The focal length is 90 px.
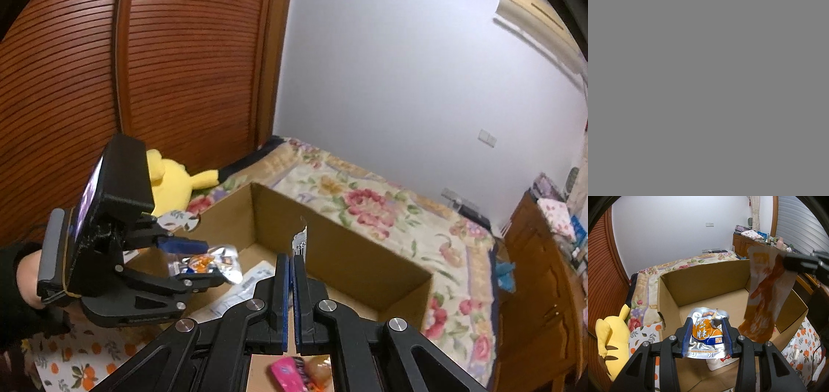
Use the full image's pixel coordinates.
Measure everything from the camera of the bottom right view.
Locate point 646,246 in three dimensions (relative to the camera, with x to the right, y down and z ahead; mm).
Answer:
(-1155, -930, 1285)

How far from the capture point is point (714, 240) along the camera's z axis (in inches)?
69.26

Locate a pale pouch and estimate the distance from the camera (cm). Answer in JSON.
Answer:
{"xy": [717, 363], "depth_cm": 16.0}

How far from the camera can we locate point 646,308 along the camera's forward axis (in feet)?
1.765

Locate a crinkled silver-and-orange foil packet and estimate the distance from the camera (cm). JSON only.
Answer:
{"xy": [706, 331], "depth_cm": 10.9}

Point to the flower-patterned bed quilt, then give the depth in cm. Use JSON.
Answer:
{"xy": [643, 289], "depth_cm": 63.5}

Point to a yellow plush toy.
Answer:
(610, 340)

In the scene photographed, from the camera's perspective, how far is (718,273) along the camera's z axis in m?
0.254

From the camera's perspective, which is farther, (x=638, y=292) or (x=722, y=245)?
(x=722, y=245)

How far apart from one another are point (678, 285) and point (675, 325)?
10.3 cm

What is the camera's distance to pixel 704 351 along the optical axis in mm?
96

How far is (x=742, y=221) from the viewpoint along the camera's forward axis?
1536 millimetres

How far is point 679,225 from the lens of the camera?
1.284 meters

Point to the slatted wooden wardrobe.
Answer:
[601,280]

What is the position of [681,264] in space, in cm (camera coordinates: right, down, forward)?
(-32.4, -39.1, 104.9)

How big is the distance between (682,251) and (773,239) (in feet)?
6.013

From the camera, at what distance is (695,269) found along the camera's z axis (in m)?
0.219

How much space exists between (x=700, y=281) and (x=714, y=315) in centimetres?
14.2

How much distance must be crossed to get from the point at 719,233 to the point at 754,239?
76.8 centimetres

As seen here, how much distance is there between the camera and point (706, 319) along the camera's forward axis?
12.2 cm

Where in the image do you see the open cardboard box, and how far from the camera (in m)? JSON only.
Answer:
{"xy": [702, 280], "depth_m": 0.248}

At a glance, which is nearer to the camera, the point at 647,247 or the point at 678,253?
the point at 647,247

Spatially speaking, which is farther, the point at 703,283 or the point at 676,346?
the point at 703,283
